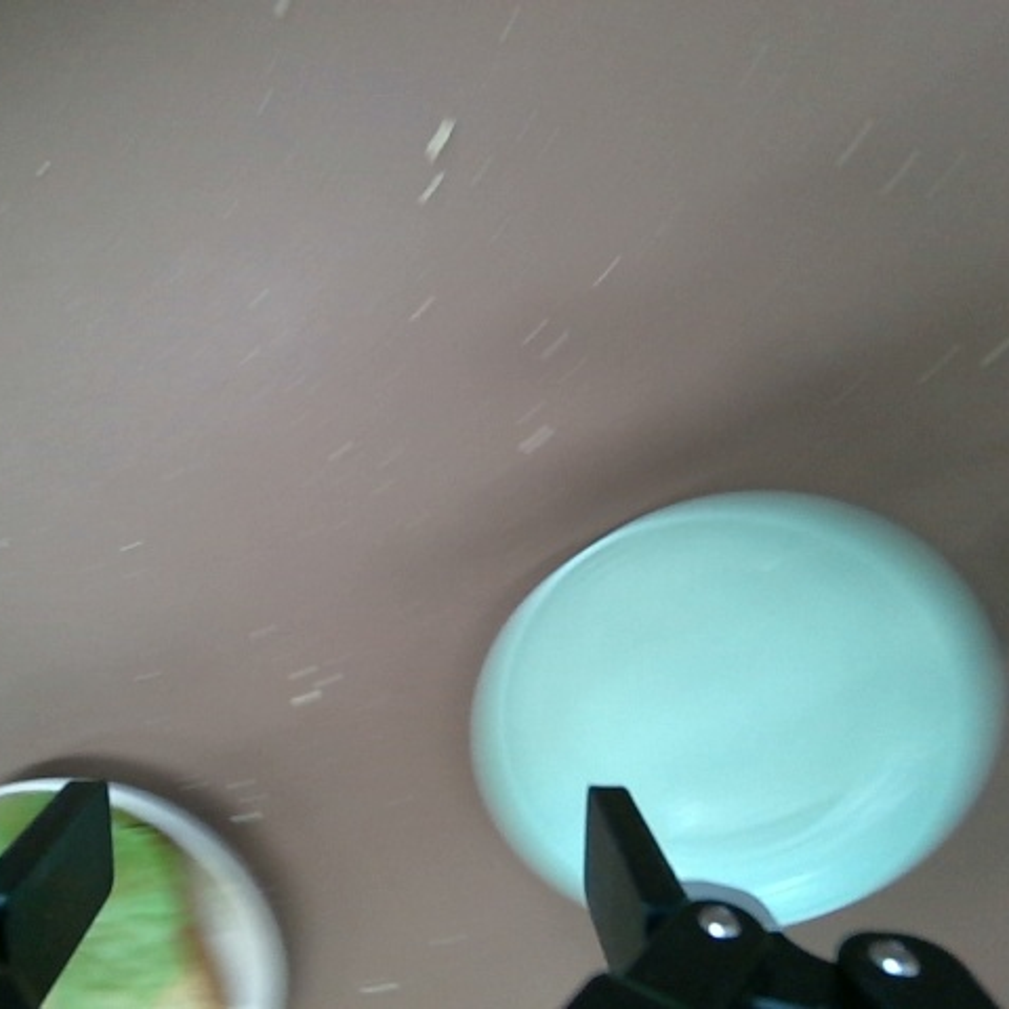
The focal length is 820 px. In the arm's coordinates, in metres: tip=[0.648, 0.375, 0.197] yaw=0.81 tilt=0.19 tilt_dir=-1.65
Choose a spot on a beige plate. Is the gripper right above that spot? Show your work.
Beige plate: pixel (238, 904)
Going straight down, the gripper lands at: (450, 537)
Offset right in the image: about -0.107 m
Offset up in the image: about -0.194 m
Image right, in the arm's axes = (cos(yaw), sin(yaw)) = (cos(0.81), sin(0.81)) = (0.689, 0.724)
Image up, in the arm's axes = (-sin(yaw), cos(yaw)) = (-0.724, 0.689)
Move = offset right * image right + offset up * image up = -0.107 * (0.689, 0.724) + (-0.194) * (-0.724, 0.689) = (0.067, -0.211) m
Target = tip + move = (0.648, 0.375) + (0.067, -0.211) = (0.715, 0.164) m
Distance to move = sqrt(0.067^2 + (-0.211)^2) = 0.221 m
Lined up (within 0.02 m)? 0.221 >= 0.02, so no
